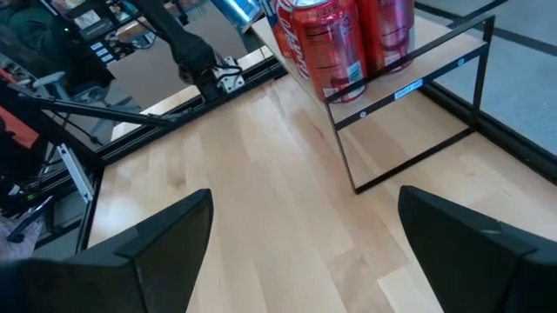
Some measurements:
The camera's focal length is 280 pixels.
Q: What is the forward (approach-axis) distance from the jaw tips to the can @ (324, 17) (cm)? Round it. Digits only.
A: 19
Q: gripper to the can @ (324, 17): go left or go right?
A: right
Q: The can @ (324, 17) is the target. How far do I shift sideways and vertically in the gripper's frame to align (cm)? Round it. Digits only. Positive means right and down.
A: 3, -8
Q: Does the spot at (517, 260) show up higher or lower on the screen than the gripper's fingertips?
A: lower
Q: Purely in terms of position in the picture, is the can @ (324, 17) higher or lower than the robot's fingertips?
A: higher
